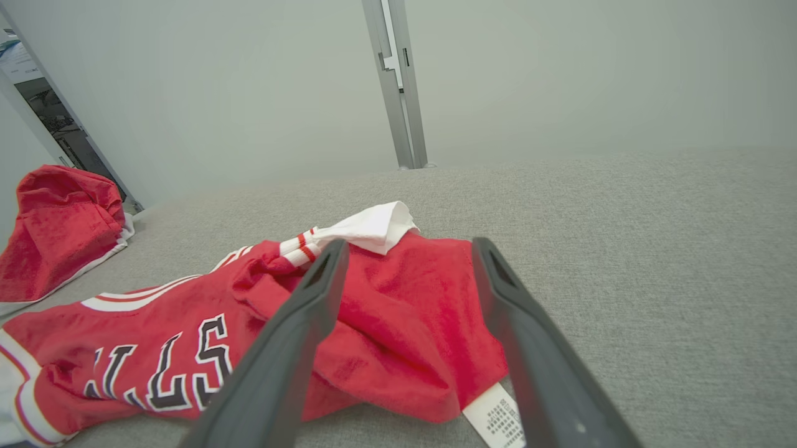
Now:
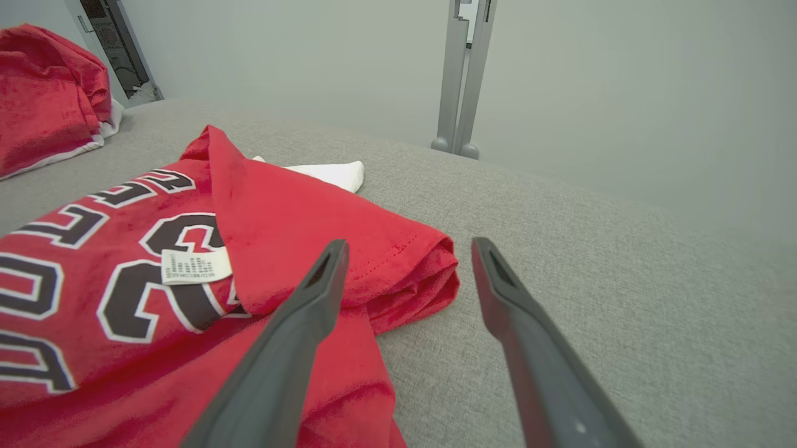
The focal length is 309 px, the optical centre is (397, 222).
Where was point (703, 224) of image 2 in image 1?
[611, 155]
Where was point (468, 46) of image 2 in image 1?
[401, 91]
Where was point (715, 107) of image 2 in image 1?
[602, 76]
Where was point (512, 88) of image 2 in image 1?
[446, 110]
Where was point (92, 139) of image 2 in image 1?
[117, 243]
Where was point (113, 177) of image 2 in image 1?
[149, 262]
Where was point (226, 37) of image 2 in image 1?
[195, 140]
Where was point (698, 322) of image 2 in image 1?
[616, 212]
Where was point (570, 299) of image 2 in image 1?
[524, 226]
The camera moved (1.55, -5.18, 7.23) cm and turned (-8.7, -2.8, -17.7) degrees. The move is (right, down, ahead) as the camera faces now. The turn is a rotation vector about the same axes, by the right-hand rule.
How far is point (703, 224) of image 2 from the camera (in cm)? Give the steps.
Same point in image 1: (611, 155)
Lens distortion: too large to triangulate
Depth by eye ~ 28.0 cm
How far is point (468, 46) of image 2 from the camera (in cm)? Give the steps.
Same point in image 1: (401, 91)
Lens distortion: small
Without the rotation = (401, 91) rotated by (8.7, 2.8, 17.7) degrees = (468, 42)
Disparity in y = 42 - 46 = -4 px, too small to triangulate
Depth by eye ~ 55.9 cm
